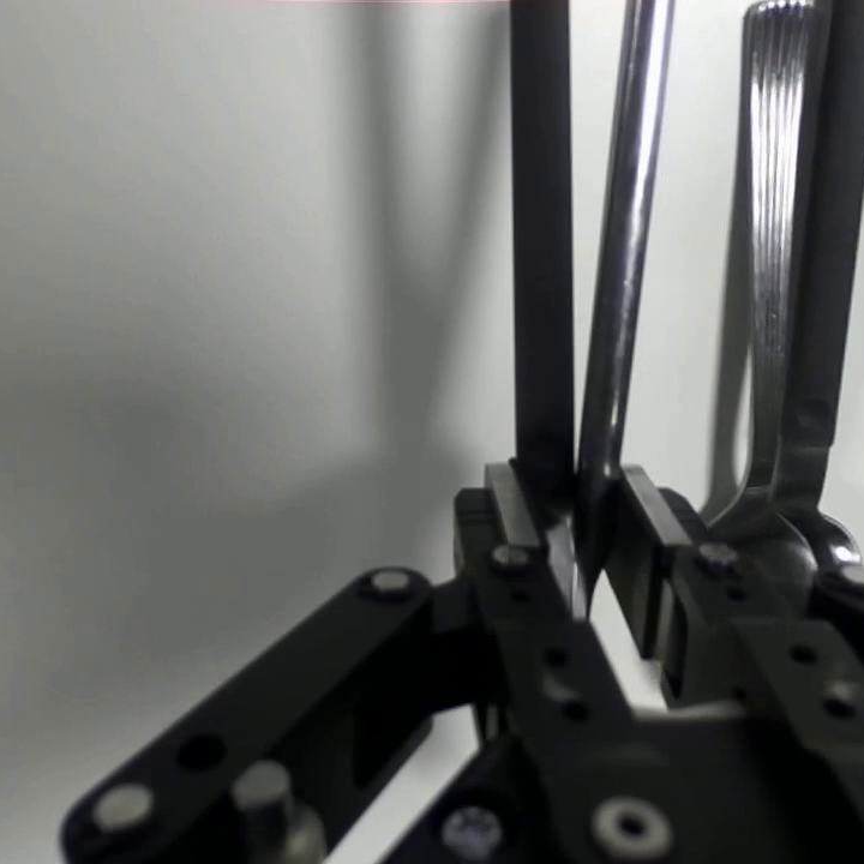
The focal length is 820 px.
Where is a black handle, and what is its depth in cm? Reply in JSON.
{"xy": [544, 241], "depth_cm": 15.5}
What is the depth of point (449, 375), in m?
0.210
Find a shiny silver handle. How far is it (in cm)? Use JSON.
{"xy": [628, 241], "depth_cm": 15.0}
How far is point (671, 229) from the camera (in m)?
0.198
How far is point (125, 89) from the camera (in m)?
0.180
